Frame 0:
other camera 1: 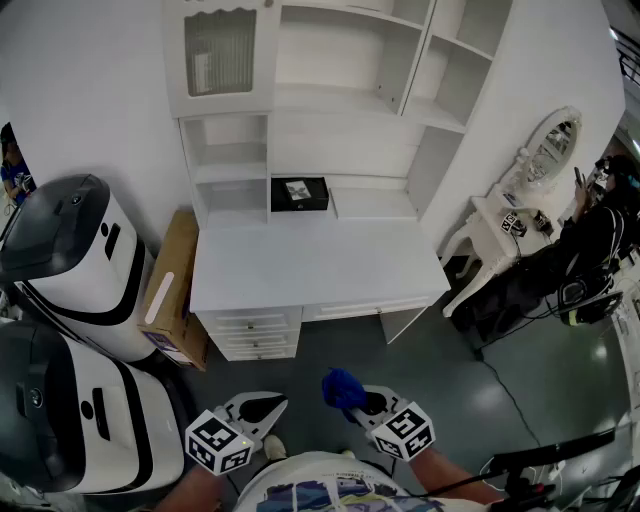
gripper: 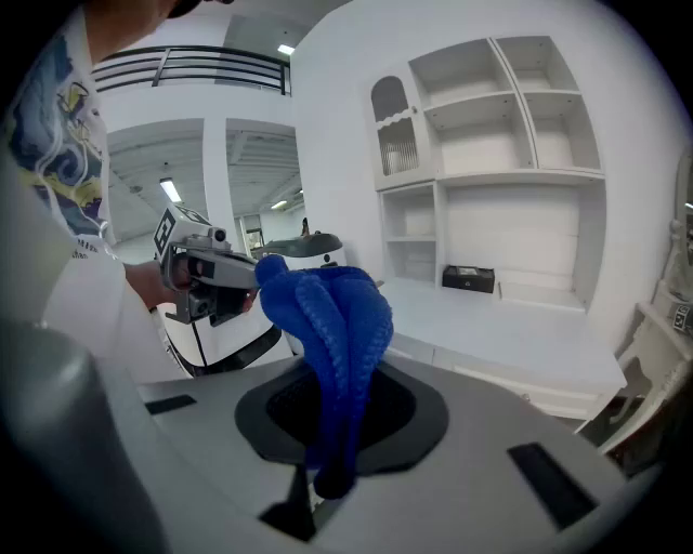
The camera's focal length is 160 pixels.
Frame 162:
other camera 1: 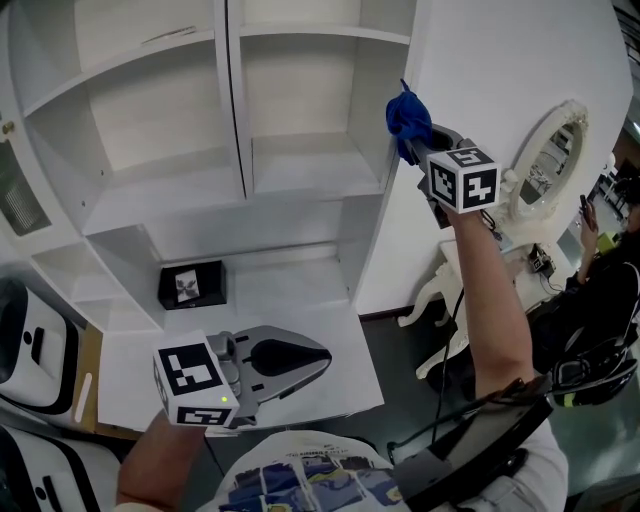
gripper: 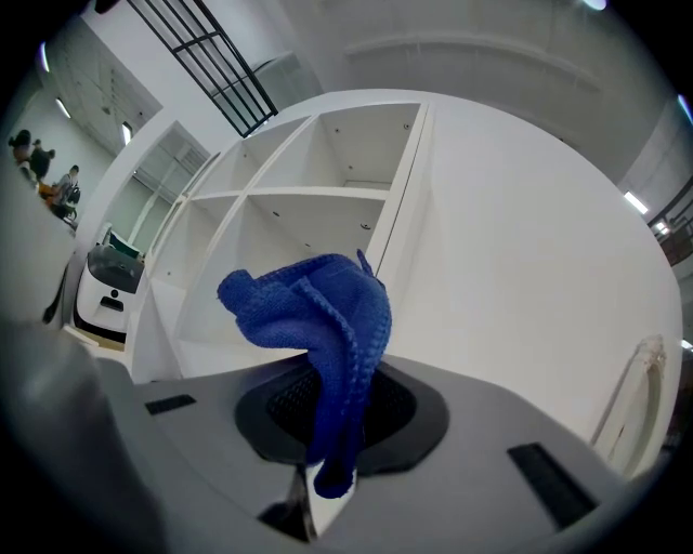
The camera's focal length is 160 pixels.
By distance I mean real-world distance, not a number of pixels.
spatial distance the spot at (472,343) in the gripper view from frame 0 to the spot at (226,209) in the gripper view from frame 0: 174.4 centimeters
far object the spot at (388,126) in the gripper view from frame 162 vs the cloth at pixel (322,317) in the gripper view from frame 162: The spot at (388,126) in the gripper view from frame 162
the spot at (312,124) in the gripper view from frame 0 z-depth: 124.2 centimeters
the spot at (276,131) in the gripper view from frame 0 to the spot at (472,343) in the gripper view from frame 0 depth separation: 100.5 centimeters
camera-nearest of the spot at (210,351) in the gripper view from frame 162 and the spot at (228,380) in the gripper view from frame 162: The spot at (228,380) in the gripper view from frame 162
